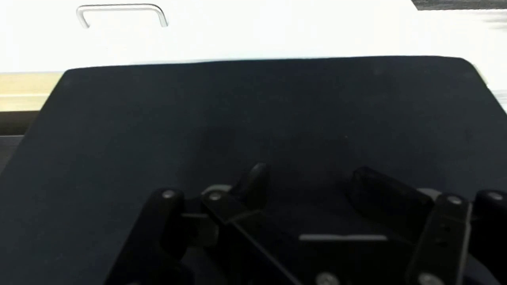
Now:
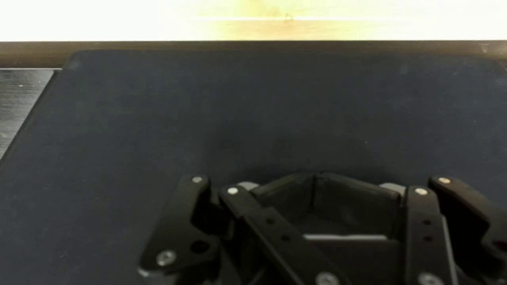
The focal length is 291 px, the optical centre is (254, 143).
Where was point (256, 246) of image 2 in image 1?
on the gripper
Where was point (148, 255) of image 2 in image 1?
on the gripper
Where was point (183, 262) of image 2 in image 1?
on the gripper
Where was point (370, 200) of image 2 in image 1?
moved
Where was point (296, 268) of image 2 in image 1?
on the gripper
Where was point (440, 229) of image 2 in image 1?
on the gripper
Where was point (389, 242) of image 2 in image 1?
on the gripper
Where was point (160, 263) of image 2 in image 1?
on the gripper
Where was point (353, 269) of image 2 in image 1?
on the gripper
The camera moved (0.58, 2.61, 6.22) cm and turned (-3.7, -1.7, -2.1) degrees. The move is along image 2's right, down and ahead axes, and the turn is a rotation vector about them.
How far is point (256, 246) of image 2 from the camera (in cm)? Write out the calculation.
Match in image 1: it moves with the camera, so can't triangulate
Depth by eye ≈ 9.0 cm
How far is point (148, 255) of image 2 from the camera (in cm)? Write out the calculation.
Match in image 1: it moves with the camera, so can't triangulate
Depth by eye ≈ 8.5 cm
